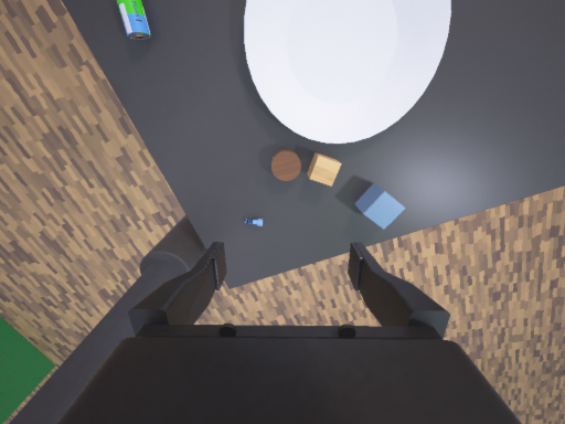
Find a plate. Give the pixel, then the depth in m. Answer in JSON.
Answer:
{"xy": [343, 61], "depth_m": 0.299}

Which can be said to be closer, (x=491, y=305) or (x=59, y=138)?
(x=59, y=138)

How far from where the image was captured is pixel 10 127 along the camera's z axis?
1.165m

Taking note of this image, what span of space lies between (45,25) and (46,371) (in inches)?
92.67

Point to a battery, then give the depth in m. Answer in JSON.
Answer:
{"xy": [134, 19], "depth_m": 0.265}

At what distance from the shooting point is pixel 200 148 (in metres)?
0.345

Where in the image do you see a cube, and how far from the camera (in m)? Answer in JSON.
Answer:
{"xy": [323, 169], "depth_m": 0.323}

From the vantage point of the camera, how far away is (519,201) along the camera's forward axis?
52.16 inches

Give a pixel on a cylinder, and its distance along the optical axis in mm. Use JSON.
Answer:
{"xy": [286, 165], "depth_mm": 332}

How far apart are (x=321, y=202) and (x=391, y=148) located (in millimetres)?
132

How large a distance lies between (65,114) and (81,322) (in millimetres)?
1465

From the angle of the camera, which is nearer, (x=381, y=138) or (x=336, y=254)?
(x=381, y=138)

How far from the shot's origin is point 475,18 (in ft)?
0.936

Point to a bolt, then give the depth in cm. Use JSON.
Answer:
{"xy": [255, 222], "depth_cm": 38.1}

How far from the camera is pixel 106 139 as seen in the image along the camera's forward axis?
3.899 feet

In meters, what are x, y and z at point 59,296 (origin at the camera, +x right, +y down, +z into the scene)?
(-1.551, 0.586, 1.583)

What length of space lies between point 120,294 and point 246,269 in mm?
1622

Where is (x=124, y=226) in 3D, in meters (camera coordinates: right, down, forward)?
(-0.959, 0.090, 1.381)

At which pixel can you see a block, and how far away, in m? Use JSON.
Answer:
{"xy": [379, 205], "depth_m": 0.333}

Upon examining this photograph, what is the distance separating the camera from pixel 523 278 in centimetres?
153.6

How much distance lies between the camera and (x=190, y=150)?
1.135 feet

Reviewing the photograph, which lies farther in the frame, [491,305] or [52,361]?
[52,361]

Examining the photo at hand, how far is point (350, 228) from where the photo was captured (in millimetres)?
396
